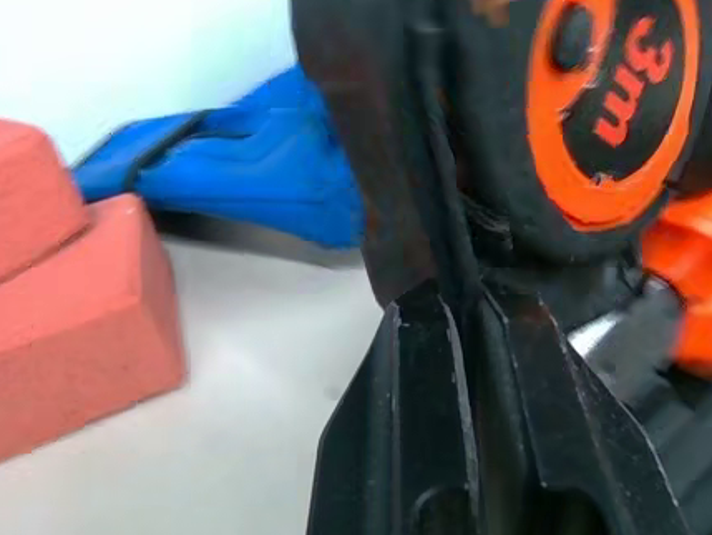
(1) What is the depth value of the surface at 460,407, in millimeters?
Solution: It's about 66mm away.
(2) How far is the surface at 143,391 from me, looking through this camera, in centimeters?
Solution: The depth is 23.1cm.
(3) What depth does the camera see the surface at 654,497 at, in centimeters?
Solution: Around 5.8cm.
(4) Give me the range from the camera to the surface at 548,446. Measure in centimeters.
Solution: It's roughly 6.1cm from the lens.
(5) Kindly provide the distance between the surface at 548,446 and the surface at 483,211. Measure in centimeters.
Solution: I'd say 3.8cm.
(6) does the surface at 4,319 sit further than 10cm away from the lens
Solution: Yes.
